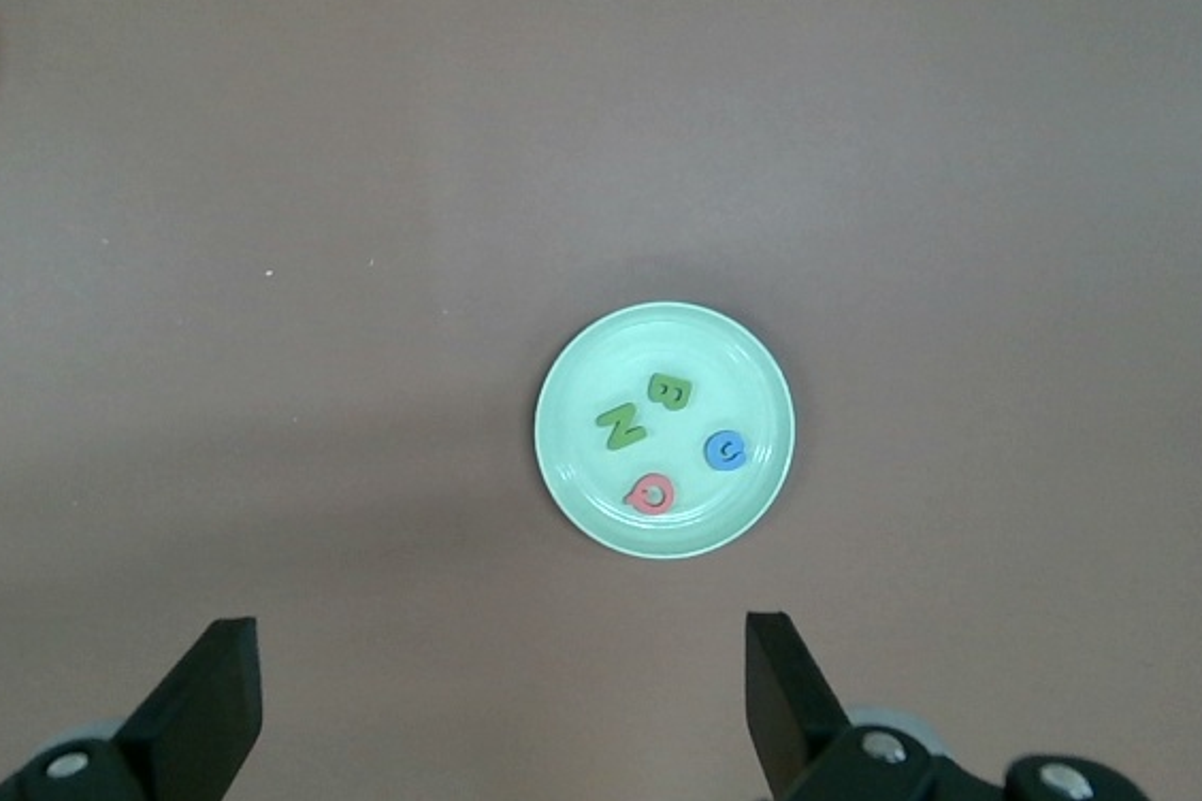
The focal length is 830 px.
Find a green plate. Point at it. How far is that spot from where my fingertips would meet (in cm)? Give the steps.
Where the fingertips would meet: pixel (502, 629), depth: about 16.4 cm
Green plate: pixel (663, 422), depth: about 65.1 cm
Forward = object depth - fingertip depth = 65.1 - 16.4 = 48.7 cm
Right of the fingertips: about 9.5 cm
Down from the fingertips: about 1.4 cm
Total distance = sqrt(forward^2 + right^2 + down^2) = sqrt(48.7^2 + 9.5^2 + 1.4^2) = 49.6 cm
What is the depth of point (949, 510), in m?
0.655
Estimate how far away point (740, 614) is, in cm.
66.2
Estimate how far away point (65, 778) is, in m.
0.100
